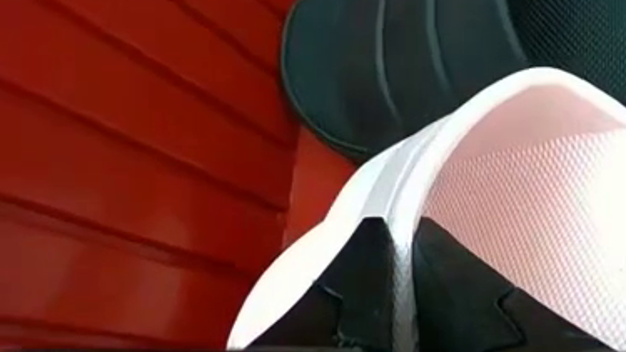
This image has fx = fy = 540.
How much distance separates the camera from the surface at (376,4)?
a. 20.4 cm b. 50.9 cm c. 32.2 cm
a

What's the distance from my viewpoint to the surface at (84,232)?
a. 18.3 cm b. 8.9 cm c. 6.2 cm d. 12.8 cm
a

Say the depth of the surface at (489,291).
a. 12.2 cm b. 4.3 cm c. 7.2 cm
c

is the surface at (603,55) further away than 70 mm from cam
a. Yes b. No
a

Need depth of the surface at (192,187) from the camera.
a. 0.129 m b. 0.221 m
b

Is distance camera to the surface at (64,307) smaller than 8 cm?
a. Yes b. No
b

